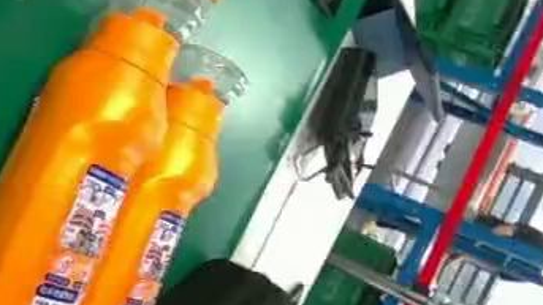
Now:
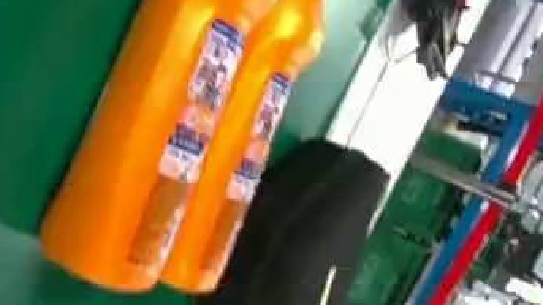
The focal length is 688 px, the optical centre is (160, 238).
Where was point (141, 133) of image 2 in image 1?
[7, 283]
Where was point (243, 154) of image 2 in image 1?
[128, 294]
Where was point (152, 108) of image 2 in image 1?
[20, 256]
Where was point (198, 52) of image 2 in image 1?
[72, 199]
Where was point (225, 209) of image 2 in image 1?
out of view
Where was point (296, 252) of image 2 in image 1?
out of view
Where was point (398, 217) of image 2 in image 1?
out of view
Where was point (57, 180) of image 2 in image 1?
out of view
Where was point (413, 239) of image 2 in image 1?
out of view
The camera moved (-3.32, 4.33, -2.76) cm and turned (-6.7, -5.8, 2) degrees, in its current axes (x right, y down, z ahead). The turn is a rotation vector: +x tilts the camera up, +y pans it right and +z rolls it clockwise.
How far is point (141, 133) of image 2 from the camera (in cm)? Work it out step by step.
Match in image 1: (7, 283)
Lens distortion: small
Corrected for the turn = (7, 283) rotated by (6.7, 5.8, -2) degrees = (79, 206)
Parallax in y = 206 − 133 = 73 px
Pixels from centre = 206 − 238 = -32 px
Depth = (focal length × move down − pixels from centre × move ahead) / parallax = (688 × 4.33 − (-32) × (-2.76)) / 73 = (2979.04 − 88.32) / 73 = 2890.72 / 73 = 39.6 cm
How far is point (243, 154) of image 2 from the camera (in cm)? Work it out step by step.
Match in image 1: (128, 294)
Lens distortion: small
Corrected for the turn = (128, 294) rotated by (6.7, 5.8, -2) degrees = (198, 213)
Parallax in y = 213 − 154 = 59 px
Pixels from centre = 213 − 238 = -25 px
Depth = (focal length × move down − pixels from centre × move ahead) / parallax = (688 × 4.33 − (-25) × (-2.76)) / 59 = (2979.04 − 69) / 59 = 2910.04 / 59 = 49.3 cm
